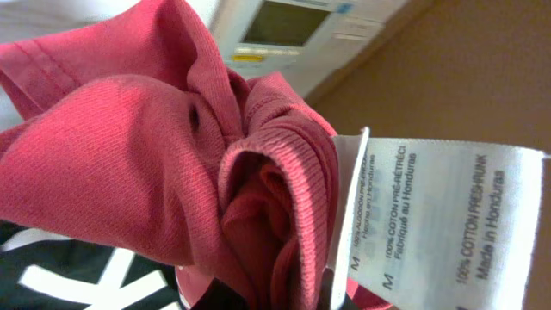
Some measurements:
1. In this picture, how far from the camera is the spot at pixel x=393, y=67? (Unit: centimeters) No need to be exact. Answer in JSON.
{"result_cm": 38}
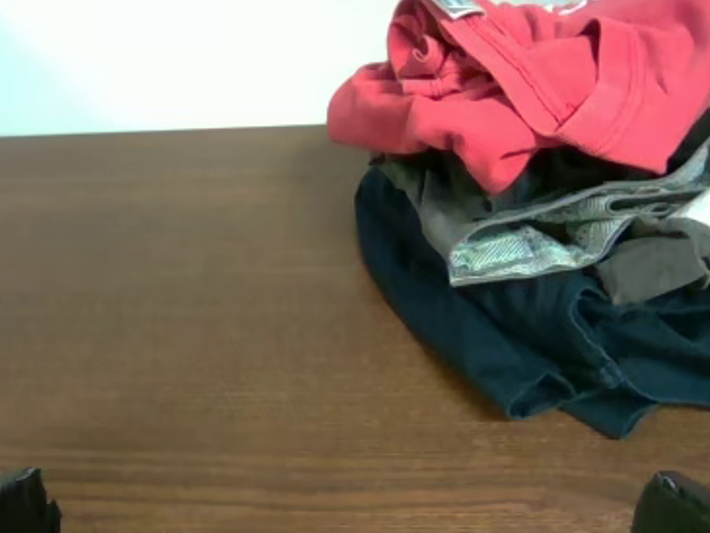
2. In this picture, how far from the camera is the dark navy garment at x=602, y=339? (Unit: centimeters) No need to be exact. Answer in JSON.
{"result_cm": 31}
